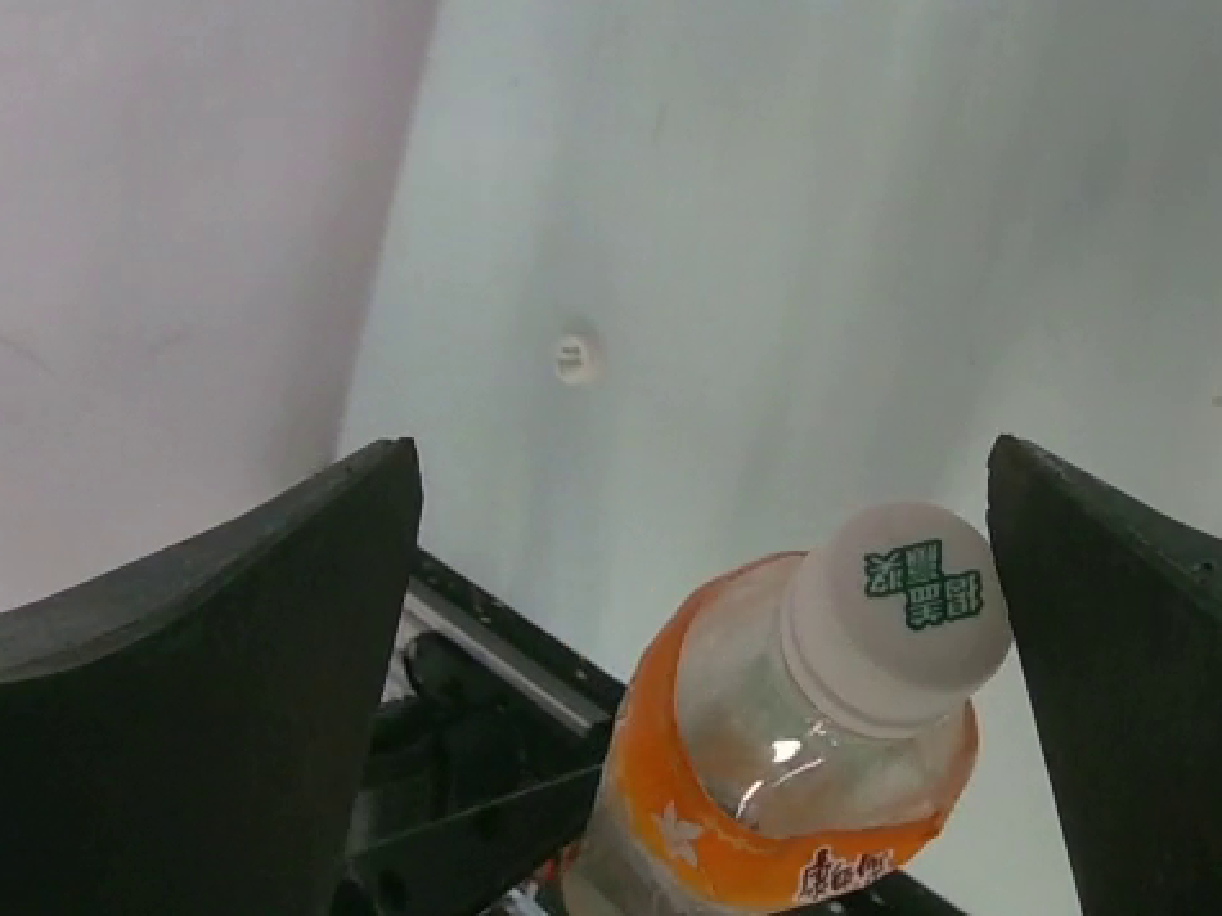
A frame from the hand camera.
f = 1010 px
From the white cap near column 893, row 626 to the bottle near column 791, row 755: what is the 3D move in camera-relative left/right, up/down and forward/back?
left: 1.3 cm, then down: 2.3 cm, then forward: 1.3 cm
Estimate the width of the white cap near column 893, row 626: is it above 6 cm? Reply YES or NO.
NO
